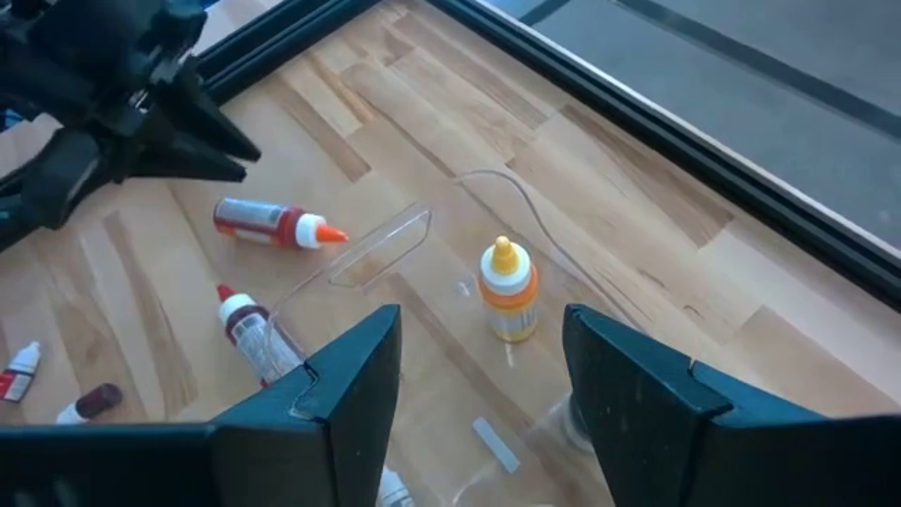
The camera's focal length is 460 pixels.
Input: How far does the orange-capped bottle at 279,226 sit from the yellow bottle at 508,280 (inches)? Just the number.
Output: 8.5
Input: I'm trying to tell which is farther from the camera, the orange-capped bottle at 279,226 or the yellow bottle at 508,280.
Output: orange-capped bottle
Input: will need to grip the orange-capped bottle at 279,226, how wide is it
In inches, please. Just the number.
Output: 1.3
